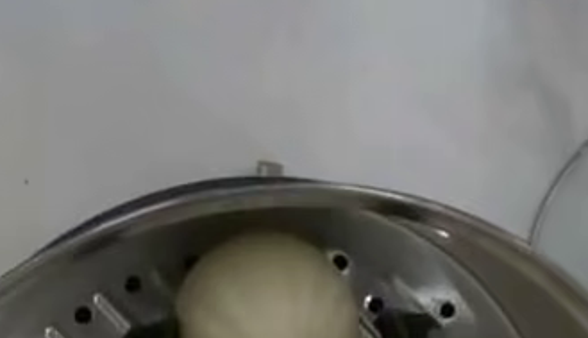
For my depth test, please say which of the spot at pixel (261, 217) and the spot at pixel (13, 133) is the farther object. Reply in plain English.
Looks like the spot at pixel (13, 133).
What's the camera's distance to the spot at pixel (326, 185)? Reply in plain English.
About 176 mm.
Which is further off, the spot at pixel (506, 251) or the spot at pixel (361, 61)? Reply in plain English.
The spot at pixel (361, 61) is the farther one.
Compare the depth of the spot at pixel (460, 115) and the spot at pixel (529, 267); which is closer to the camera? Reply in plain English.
The spot at pixel (529, 267) is nearer the lens.
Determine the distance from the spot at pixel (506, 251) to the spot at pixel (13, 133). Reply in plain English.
~300 mm
